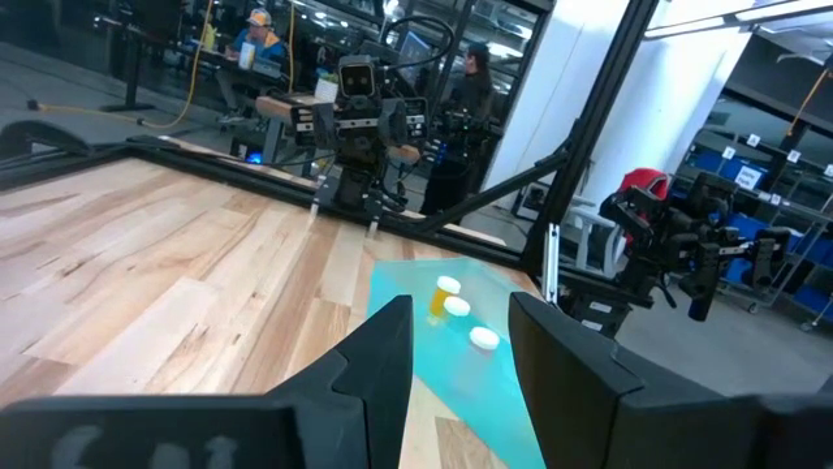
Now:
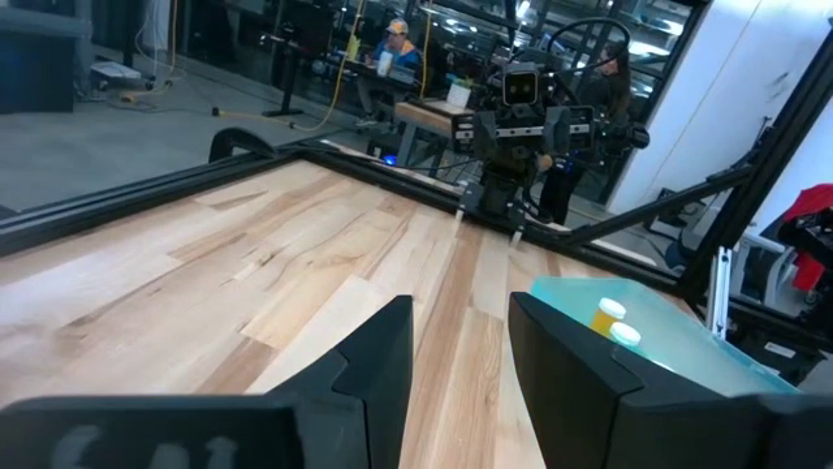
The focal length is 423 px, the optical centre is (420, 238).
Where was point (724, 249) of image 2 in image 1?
[553, 225]
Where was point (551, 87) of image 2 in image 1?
[388, 80]
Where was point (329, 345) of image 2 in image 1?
[147, 354]
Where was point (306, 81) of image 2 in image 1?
[157, 72]
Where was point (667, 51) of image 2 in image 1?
[521, 53]
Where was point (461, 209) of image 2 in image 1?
[315, 202]
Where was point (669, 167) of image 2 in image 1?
[528, 157]
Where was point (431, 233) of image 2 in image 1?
[282, 229]
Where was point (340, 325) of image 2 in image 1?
[162, 330]
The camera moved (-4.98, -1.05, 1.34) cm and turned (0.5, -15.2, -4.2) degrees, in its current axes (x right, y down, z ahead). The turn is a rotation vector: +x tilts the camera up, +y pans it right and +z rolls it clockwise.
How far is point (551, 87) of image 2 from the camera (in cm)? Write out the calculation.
In image 1: (388, 80)
Lens distortion: small
Without the rotation = (388, 80) rotated by (-0.5, 15.2, 4.2) degrees = (513, 83)
Parallax in x = 513 - 551 = -38 px
Pixels from centre = 513 - 420 = 93 px
Depth = (focal length * move right - pixels from centre * move ahead) / parallax = (423 * (-4.98) - 93 * 1.34) / (-38) = (-2106.54 - 124.62) / (-38) = -2231.16 / (-38) = 58.7 cm
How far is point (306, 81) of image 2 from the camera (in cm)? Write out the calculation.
In image 1: (157, 72)
Lens distortion: small
Without the rotation = (157, 72) rotated by (-0.5, 15.2, 4.2) degrees = (305, 81)
Parallax in x = 305 - 306 = -1 px, too small to triangulate
Depth: about 403.1 cm
